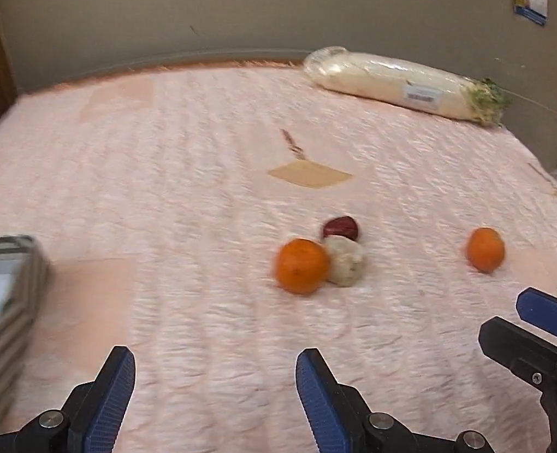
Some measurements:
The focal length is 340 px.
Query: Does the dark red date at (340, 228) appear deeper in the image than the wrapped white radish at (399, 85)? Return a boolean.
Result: False
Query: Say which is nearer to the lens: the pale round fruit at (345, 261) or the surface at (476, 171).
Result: pale round fruit at (345, 261)
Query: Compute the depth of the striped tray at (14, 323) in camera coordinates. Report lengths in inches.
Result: 5.4
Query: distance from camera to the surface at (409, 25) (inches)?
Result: 26.2
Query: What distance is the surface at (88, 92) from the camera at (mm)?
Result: 444
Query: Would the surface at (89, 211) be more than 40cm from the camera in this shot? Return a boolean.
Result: False
